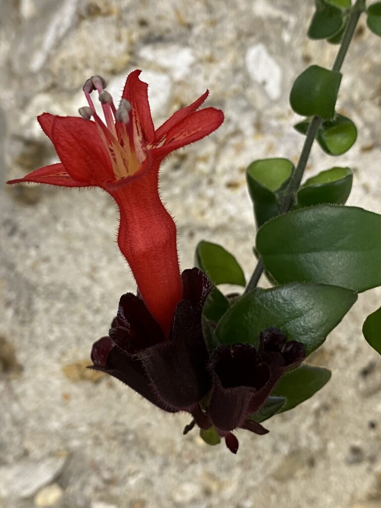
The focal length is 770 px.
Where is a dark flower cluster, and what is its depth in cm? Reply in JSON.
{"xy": [193, 364], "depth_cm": 14.0}
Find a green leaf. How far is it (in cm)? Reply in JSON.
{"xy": [286, 314], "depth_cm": 14.1}
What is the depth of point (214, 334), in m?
0.149
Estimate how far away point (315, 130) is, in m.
0.171
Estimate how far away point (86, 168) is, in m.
0.126
